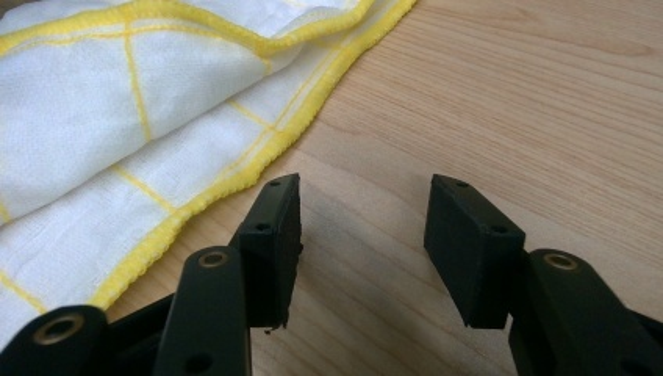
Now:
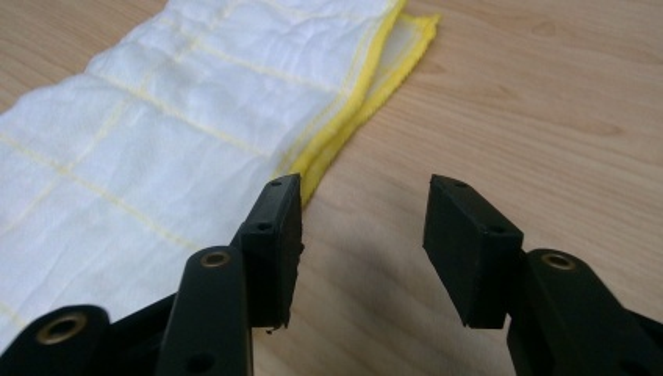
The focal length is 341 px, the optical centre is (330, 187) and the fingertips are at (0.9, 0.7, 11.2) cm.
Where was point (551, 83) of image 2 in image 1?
[576, 5]
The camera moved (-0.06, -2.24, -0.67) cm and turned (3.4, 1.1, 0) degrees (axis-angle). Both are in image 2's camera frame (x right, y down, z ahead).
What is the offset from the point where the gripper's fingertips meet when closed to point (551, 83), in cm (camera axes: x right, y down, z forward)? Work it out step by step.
In image 1: (576, 5)
Lens distortion: small
Corrected for the turn = (576, 5) rotated by (-3.4, -1.1, 0) degrees = (559, 32)
Disparity in y = 32 - 83 = -51 px
Pixels from centre = 32 - 187 = -155 px
Depth = (focal length * move down - pixels from centre * move ahead) / disparity = (341 * (-2.24) - (-155) * (-0.67)) / (-51) = (-763.84 - 103.85) / (-51) = -867.69 / (-51) = 17.0 cm
Right of the camera = (x - centre x) * depth / focal length = (551 - 330) * 17.0 / 341 = 11.0 cm
Down from the camera = (y - centre y) * depth / focal length = (83 - 187) * 17.0 / 341 = -5.2 cm
From the fingertips = (right, down, depth) - fingertips = (11.0, -5.2, 17.0) - (0.9, 0.7, 11.2) = (10.1, -5.9, 5.8) cm
If I closed now, would that point be between the fingertips? no
